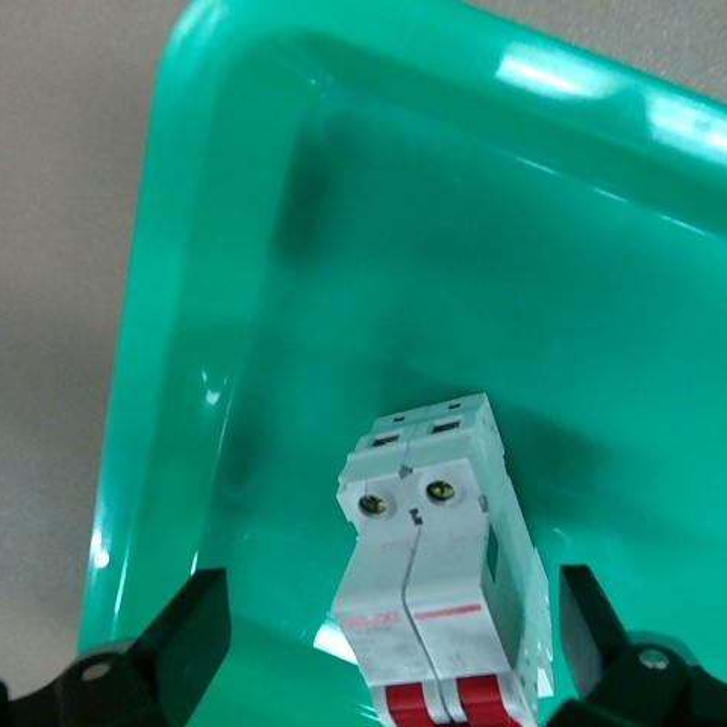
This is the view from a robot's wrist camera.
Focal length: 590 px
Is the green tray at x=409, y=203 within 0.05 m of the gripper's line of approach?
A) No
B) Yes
A) No

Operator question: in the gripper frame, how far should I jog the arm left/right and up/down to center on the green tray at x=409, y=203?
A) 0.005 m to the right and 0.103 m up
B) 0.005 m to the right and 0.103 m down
A) 0.005 m to the right and 0.103 m up

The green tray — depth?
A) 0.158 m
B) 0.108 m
A) 0.158 m

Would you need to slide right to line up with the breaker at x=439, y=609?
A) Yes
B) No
A) Yes

